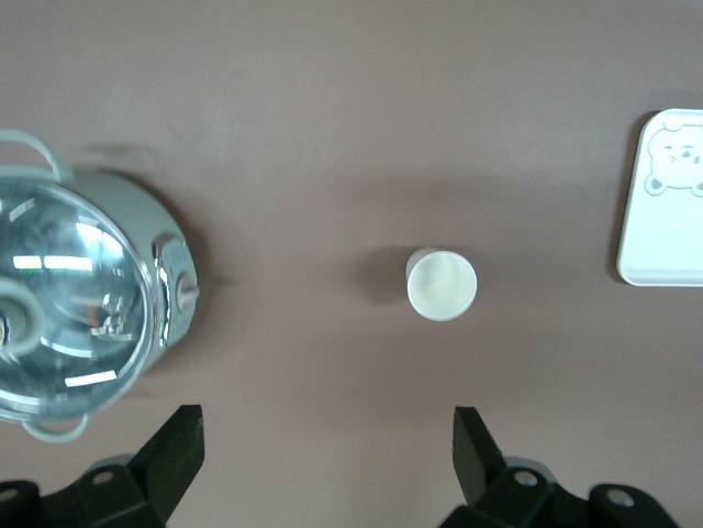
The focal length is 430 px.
**Using depth, how far is pixel (368, 26) from the grey-green pot at (165, 275) (centimeters)? Answer "None" if you can't see it.**
35.1

